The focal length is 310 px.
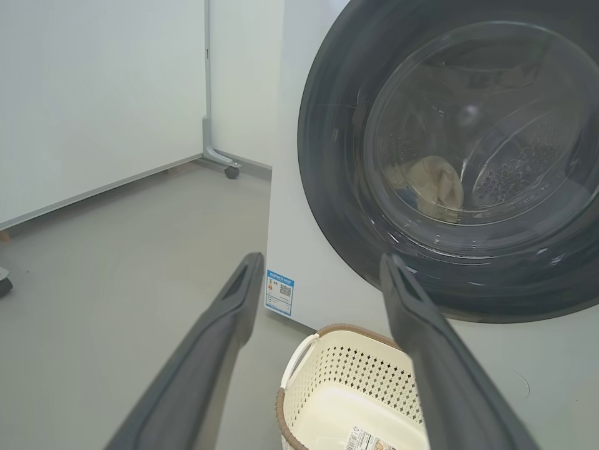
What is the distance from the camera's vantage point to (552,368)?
0.451 meters

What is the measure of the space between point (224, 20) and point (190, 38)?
0.437ft

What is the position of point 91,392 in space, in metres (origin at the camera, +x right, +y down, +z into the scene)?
(-0.370, 0.298, 0.552)

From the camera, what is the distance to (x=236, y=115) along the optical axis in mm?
1193

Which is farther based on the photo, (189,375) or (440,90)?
(440,90)

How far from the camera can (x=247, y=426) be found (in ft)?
1.718

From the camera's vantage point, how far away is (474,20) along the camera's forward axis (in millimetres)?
321

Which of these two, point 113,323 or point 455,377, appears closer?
point 455,377

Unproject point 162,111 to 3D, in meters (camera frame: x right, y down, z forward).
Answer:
(-0.488, -0.404, 1.098)

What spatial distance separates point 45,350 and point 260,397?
0.440 m

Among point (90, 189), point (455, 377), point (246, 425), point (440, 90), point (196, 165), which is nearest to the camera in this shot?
point (455, 377)

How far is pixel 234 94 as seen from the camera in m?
1.152

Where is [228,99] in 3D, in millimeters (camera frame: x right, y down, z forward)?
(-271, -483, 1174)

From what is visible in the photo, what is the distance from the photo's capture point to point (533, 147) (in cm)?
36.4

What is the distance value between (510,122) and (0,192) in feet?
3.847

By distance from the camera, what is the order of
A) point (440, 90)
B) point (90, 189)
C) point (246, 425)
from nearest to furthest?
point (440, 90)
point (246, 425)
point (90, 189)

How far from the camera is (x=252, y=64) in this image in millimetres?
1063

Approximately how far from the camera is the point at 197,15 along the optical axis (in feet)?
3.405

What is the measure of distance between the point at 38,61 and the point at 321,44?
80.7 cm

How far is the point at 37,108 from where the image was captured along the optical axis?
31.88 inches

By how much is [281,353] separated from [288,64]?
0.548 metres

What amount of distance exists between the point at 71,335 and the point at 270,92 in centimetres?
89.7

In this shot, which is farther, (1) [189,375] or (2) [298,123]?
(2) [298,123]
